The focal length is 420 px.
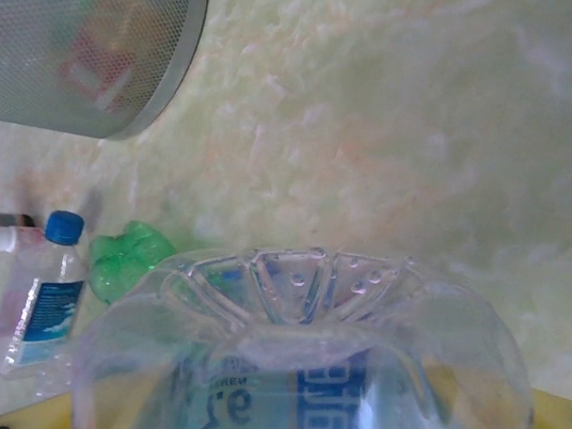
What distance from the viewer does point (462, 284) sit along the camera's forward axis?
19.2 centimetres

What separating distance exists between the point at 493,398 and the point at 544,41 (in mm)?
174

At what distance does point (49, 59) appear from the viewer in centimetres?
26.3

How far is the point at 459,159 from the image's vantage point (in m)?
0.198

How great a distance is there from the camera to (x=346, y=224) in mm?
233

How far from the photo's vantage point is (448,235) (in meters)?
0.198

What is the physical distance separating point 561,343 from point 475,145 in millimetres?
92

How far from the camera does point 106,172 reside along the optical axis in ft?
1.306

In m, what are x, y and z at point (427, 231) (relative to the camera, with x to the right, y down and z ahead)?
(0.070, 0.008, 0.204)

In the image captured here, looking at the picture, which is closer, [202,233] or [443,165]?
[443,165]

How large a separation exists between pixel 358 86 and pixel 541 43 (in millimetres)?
90

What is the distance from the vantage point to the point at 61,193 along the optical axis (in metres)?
0.451

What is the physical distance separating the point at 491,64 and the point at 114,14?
230 millimetres

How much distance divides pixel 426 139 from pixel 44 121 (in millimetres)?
288

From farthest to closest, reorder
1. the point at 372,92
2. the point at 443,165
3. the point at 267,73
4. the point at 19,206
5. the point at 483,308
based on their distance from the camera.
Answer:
the point at 19,206 → the point at 267,73 → the point at 372,92 → the point at 443,165 → the point at 483,308

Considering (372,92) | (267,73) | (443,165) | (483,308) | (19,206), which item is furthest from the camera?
(19,206)

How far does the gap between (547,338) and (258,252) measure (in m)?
0.160

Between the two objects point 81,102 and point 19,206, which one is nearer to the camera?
point 81,102

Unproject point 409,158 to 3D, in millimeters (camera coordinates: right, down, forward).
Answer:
(63, -29, 214)

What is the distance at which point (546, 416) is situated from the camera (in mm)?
62

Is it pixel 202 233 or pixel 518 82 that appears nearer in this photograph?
pixel 518 82

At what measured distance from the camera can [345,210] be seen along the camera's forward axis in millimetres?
234

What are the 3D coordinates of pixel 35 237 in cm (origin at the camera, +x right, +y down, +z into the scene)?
(-27.9, 2.6, 45.9)
